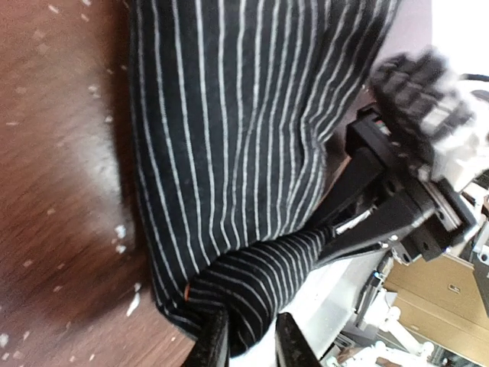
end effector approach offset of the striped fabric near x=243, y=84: 25 millimeters
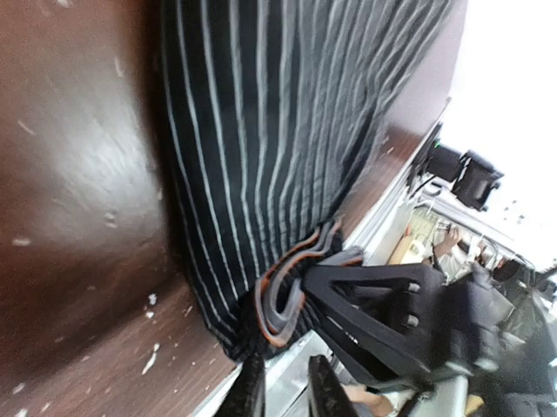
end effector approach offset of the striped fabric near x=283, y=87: 31 millimeters
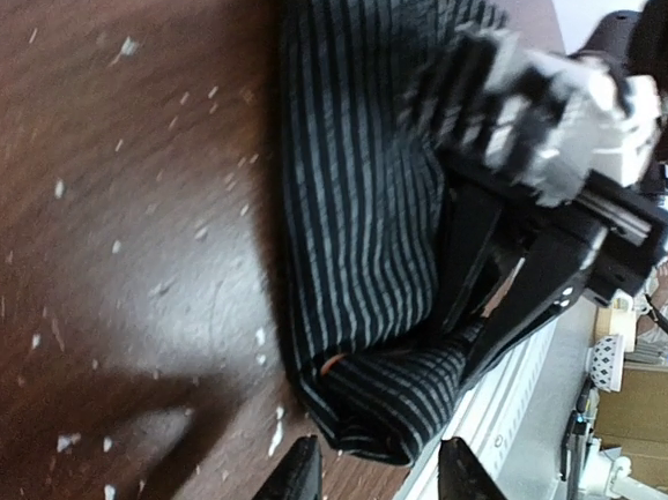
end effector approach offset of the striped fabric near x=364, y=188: 56 millimeters
